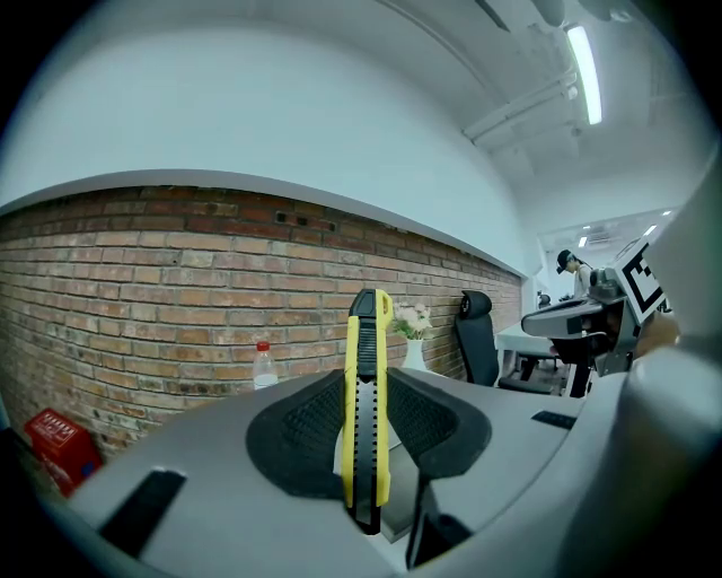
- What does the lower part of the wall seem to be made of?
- It seems to be made of brick.
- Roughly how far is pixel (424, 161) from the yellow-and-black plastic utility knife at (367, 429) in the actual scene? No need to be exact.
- 1060 millimetres.
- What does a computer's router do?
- A router passes data between networks, such as a home network and the internet.
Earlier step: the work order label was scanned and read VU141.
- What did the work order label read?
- The work order label read VU141.
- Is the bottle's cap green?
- No, the bottle's cap is red.
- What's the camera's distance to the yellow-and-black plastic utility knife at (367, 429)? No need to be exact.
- 88 millimetres.
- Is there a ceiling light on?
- Yes, it's lit.
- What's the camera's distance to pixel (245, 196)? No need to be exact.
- 467 millimetres.
